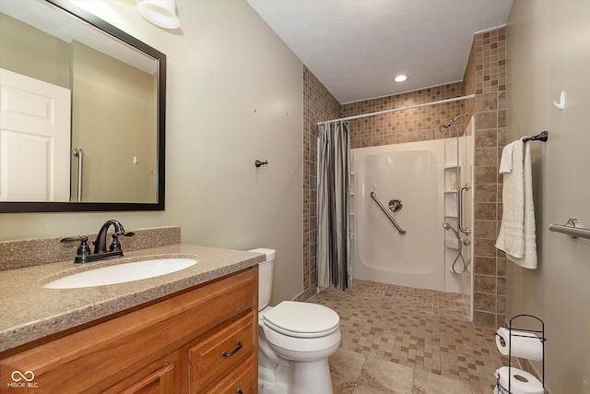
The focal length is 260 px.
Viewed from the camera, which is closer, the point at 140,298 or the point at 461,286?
the point at 140,298

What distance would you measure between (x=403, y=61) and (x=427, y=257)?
2.18 meters

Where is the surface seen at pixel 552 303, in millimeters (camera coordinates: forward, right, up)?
(1212, 1209, -498)

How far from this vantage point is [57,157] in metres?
0.93

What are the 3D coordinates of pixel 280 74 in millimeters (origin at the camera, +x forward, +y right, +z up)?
(2221, -123, 1054)

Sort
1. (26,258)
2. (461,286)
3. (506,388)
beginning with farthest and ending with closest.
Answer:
(461,286) → (506,388) → (26,258)

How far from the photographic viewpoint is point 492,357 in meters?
1.67

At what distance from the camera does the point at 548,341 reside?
1240mm

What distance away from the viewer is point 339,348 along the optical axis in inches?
70.6

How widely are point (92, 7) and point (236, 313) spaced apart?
1307mm

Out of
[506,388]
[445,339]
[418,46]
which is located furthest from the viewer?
[418,46]

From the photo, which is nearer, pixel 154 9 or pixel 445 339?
pixel 154 9

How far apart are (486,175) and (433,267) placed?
4.41ft

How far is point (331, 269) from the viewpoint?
2.70m

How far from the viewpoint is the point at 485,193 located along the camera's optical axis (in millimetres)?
2078

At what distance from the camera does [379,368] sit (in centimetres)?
157

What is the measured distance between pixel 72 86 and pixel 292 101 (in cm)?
172

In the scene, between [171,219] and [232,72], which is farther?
[232,72]

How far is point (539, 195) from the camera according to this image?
1396 millimetres

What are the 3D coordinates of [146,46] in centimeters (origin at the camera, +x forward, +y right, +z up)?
(118, -68, 69)

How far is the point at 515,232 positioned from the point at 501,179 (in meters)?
0.86

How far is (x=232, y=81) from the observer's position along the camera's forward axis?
167 cm

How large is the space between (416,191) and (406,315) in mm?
1486
